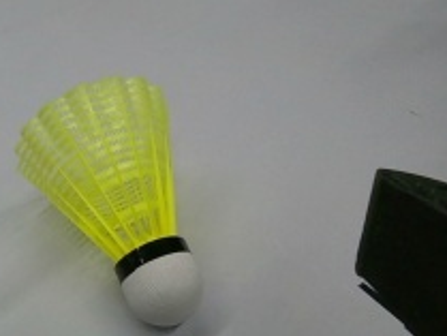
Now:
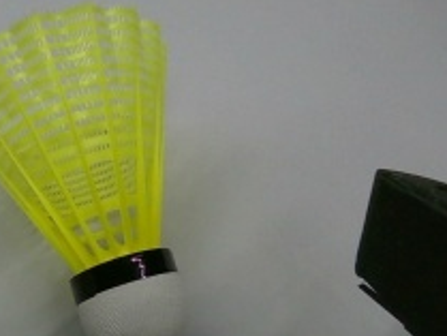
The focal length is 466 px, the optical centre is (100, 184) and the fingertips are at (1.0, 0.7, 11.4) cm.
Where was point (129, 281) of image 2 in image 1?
[158, 257]
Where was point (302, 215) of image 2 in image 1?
[282, 220]
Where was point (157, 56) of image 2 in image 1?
[162, 109]
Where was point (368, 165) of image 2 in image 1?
[328, 183]
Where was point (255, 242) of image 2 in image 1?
[249, 241]
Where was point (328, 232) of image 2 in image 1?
[303, 230]
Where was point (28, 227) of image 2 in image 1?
[78, 242]
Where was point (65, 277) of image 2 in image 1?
[109, 269]
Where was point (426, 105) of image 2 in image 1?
[367, 138]
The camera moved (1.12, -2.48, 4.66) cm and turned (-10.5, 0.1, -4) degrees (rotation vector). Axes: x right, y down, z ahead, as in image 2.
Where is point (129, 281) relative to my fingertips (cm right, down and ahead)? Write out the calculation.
In image 1: (158, 257)
Lens distortion: small
Without the rotation = (158, 257) rotated by (10.5, -0.1, 4) degrees = (154, 175)
Parallax in y = 175 - 281 = -106 px
Pixels from centre = 175 - 184 = -9 px
Depth = (focal length * move down - pixels from centre * move ahead) / parallax = (466 * (-2.48) - (-9) * 4.66) / (-106) = (-1155.68 - (-41.94)) / (-106) = -1113.74 / (-106) = 10.5 cm
Right of the camera = (x - centre x) * depth / focal length = (129 - 100) * 10.5 / 466 = 0.7 cm
Down from the camera = (y - centre y) * depth / focal length = (281 - 184) * 10.5 / 466 = 2.2 cm
Offset = (right, down, depth) - fingertips = (0.7, 2.2, 10.5) - (1.0, 0.7, 11.4) = (-0.3, 1.5, -0.9) cm
If I closed now, would that point be between the fingertips? maybe
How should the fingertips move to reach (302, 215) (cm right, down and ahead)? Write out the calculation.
In image 1: (282, 220)
Lens distortion: small
Without the rotation = (282, 220) rotated by (10.5, -0.1, 4) degrees = (281, 147)
Parallax in y = 147 - 215 = -68 px
Pixels from centre = 147 - 184 = -37 px
Depth = (focal length * move down - pixels from centre * move ahead) / parallax = (466 * (-2.48) - (-37) * 4.66) / (-68) = (-1155.68 - (-172.42)) / (-68) = -983.26 / (-68) = 14.5 cm
Right of the camera = (x - centre x) * depth / focal length = (302 - 100) * 14.5 / 466 = 6.3 cm
Down from the camera = (y - centre y) * depth / focal length = (215 - 184) * 14.5 / 466 = 1.0 cm
Offset = (right, down, depth) - fingertips = (6.3, 1.0, 14.5) - (1.0, 0.7, 11.4) = (5.3, 0.3, 3.1) cm
If I closed now, would that point be between the fingertips? no
